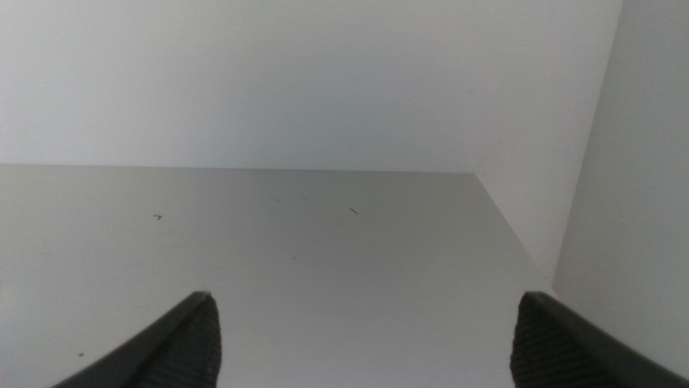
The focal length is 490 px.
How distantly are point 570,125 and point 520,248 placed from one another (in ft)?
0.799

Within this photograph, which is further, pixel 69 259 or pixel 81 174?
pixel 81 174

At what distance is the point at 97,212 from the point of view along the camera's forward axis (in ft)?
1.807

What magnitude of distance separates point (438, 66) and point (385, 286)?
31.8cm

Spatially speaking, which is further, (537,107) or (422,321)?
(537,107)

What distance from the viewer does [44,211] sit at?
54.9 centimetres

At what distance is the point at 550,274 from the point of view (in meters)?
0.773

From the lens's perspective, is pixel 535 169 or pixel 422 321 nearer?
pixel 422 321

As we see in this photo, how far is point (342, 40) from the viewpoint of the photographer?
609 mm

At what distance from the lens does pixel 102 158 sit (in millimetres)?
674

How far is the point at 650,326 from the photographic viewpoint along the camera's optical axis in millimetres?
530

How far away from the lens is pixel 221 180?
2.114 ft

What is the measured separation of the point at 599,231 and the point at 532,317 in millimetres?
601

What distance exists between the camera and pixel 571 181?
702 mm

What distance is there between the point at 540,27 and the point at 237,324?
0.499m

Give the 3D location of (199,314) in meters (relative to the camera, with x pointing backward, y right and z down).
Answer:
(-0.104, -0.031, 0.026)

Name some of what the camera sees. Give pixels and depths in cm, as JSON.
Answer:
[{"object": "white wall", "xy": [301, 74], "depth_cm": 62.8}]

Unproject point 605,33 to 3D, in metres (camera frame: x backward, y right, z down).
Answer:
(-0.609, 0.325, -0.198)
